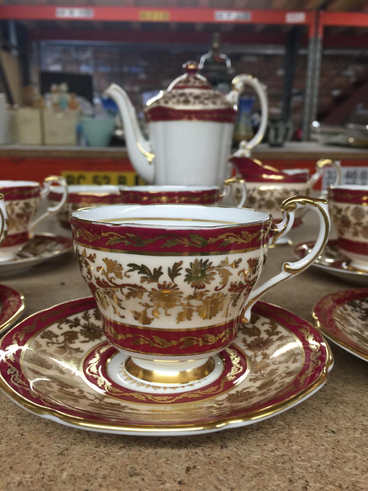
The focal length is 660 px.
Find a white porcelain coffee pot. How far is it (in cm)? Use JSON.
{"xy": [186, 129], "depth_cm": 84.9}
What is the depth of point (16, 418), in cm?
40.4
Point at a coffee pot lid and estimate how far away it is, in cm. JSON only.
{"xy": [190, 100], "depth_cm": 84.3}
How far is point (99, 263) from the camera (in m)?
0.430
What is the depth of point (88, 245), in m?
0.436
